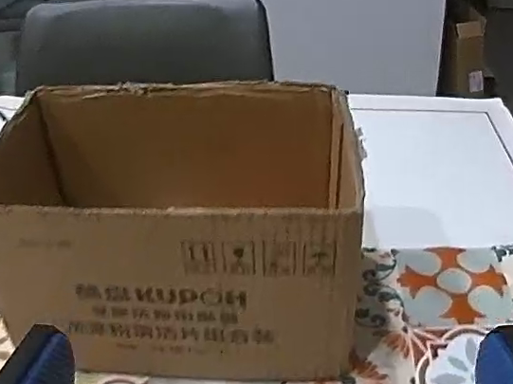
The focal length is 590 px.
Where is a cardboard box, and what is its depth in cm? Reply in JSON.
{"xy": [184, 230], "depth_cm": 29.9}
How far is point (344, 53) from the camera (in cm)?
152.9
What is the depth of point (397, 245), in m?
0.50
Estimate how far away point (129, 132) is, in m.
0.43
